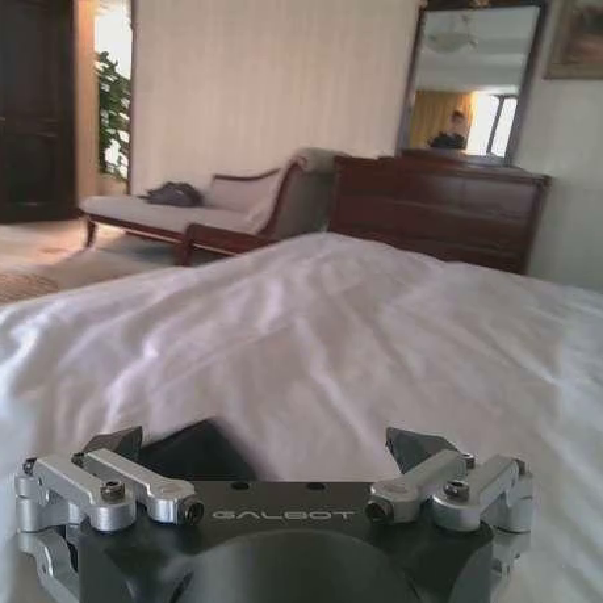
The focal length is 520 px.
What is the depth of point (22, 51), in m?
4.253
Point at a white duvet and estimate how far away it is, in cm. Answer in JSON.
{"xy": [321, 340], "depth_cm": 74.6}
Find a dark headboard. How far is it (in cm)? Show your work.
Pixel: (447, 210)
Edge pixels: (336, 187), (537, 224)
Size in pixels = √((537 − 336)² + (224 − 187)²) = 204 px
Real size ≈ 110.9 cm
Depth = focal length × real size / size in pixels = 520 × 110.9 / 204 = 282.7 cm
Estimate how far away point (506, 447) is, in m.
0.522
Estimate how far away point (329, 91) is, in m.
3.485
